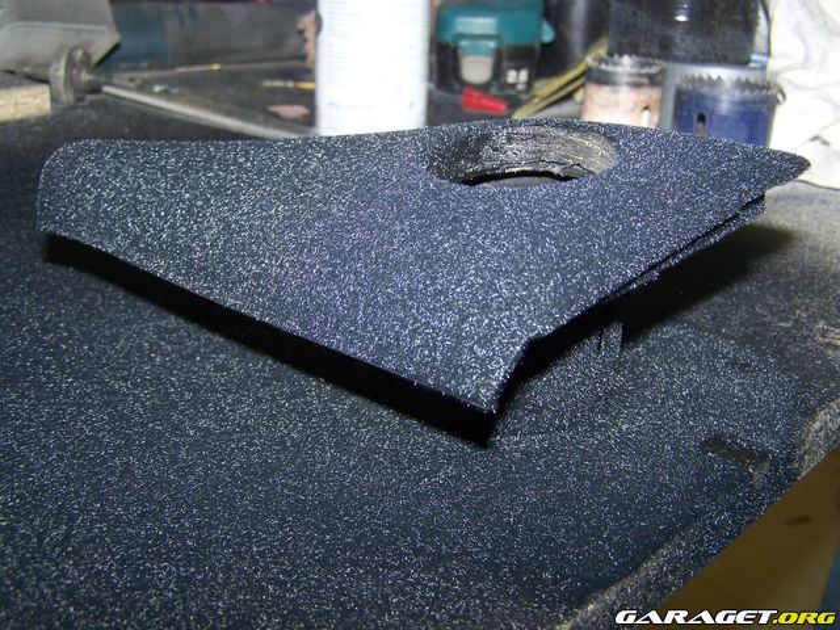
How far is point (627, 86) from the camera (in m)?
0.60
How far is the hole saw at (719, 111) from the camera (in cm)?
55.8
